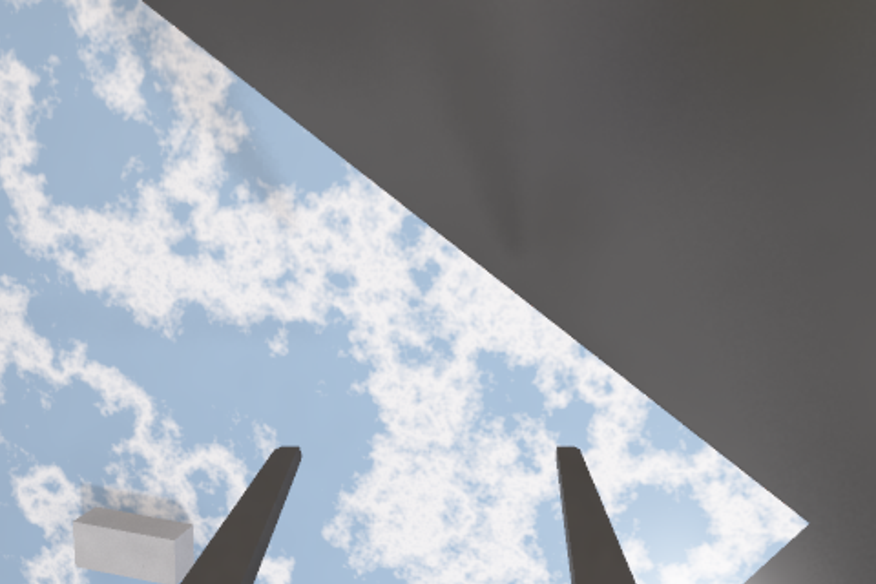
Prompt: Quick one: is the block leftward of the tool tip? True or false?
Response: True

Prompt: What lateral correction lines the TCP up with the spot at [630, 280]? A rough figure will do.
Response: Right by 6 centimeters

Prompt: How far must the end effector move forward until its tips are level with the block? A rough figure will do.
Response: 3 centimeters

